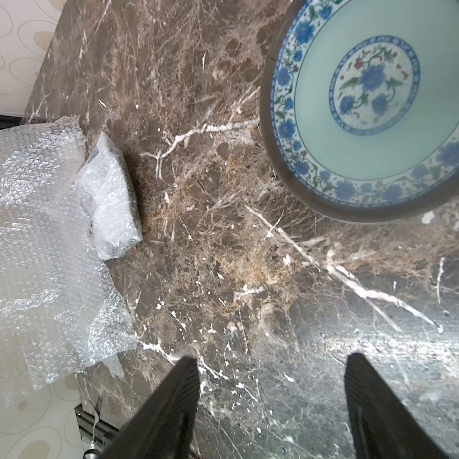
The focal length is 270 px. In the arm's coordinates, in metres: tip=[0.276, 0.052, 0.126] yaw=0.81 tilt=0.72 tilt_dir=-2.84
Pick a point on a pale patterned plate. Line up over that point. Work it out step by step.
Pale patterned plate: at (394, 79)
Where the gripper would land: (376, 274)
Error right in the picture ~ 0.008 m
Error up in the picture ~ 0.115 m
Picture right, in the arm's axes = (cos(yaw), sin(yaw)) = (cos(0.81), sin(0.81)) = (0.689, 0.724)
Picture up, in the arm's axes = (-sin(yaw), cos(yaw)) = (-0.724, 0.689)
Move = error right * picture right + error up * picture up = 0.008 * (0.689, 0.724) + 0.115 * (-0.724, 0.689) = (-0.078, 0.085) m
Target = tip + move = (0.276, 0.052) + (-0.078, 0.085) = (0.198, 0.137) m
Distance to move = sqrt((-0.078)**2 + 0.085**2) = 0.115 m
Lined up already (within 0.02 m)? 0.115 >= 0.02, so no
